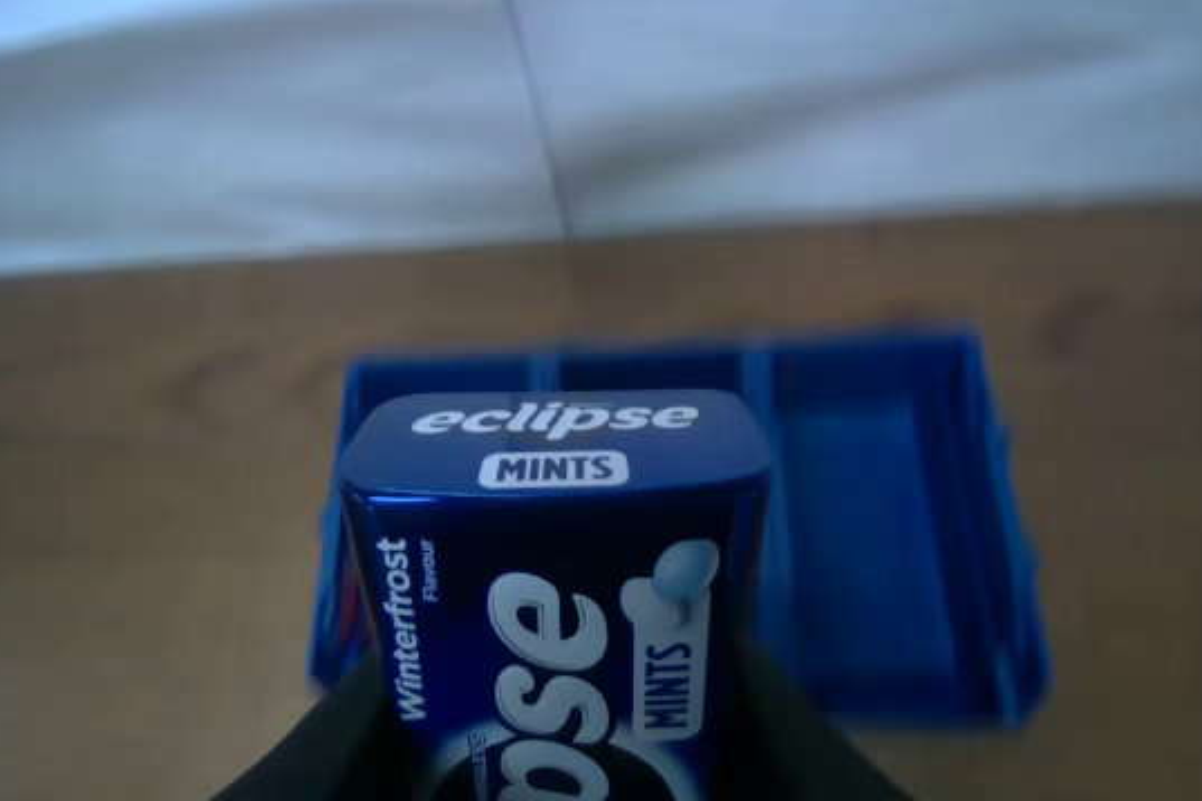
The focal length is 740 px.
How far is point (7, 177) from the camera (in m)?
0.436
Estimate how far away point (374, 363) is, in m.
0.362
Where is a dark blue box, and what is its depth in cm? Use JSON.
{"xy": [558, 580], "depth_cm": 6.2}
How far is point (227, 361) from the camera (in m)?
0.475
